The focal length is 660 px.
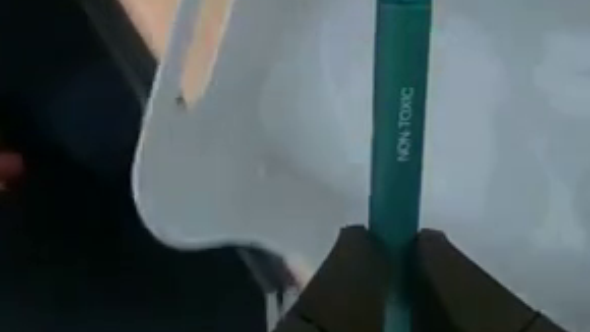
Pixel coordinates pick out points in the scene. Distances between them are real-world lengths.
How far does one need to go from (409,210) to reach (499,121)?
0.549 ft

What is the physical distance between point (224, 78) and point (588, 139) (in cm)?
13.9

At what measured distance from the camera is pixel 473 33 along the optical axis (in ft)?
0.80

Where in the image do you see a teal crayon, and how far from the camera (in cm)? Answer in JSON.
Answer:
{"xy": [403, 119], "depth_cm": 9.2}

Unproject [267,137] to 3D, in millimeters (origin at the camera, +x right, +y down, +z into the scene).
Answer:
(-11, -13, 290)

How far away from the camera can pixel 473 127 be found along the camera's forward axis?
0.26 m

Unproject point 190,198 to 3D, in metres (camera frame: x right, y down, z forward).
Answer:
(-0.037, 0.012, 0.243)

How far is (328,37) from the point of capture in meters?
0.27

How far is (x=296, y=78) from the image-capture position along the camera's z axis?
0.916ft

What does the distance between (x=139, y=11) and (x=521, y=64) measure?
0.552 ft

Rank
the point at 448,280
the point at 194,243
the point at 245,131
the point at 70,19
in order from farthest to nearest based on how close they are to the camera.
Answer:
the point at 70,19 → the point at 245,131 → the point at 194,243 → the point at 448,280

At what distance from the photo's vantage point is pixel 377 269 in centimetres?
8.9

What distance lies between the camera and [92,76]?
320mm

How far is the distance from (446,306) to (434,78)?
0.19m

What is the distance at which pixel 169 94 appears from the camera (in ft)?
0.71

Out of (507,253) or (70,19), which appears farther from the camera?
(70,19)

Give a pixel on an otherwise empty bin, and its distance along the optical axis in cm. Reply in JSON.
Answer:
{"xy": [552, 100], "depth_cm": 24.0}

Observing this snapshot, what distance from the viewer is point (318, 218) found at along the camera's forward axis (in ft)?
0.89

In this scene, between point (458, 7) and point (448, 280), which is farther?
point (458, 7)
